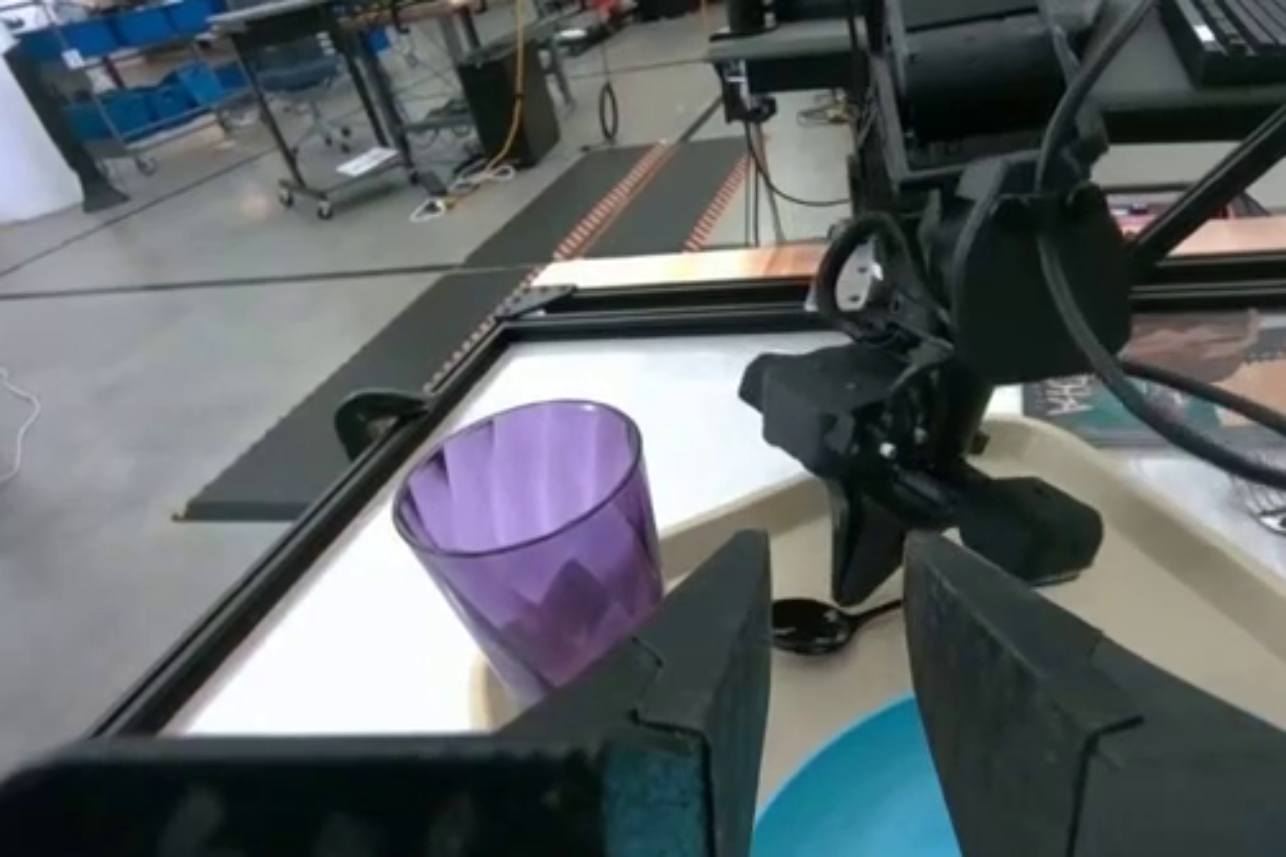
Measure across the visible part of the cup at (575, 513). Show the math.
Physical size: about 8.1 cm
Edge pixels: (451, 598), (645, 466)
Apparent size = sqrt((645 - 451)^2 + (598 - 466)^2) = 235 px
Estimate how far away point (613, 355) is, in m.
0.71
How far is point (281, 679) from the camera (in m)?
0.46
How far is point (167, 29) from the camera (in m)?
4.57
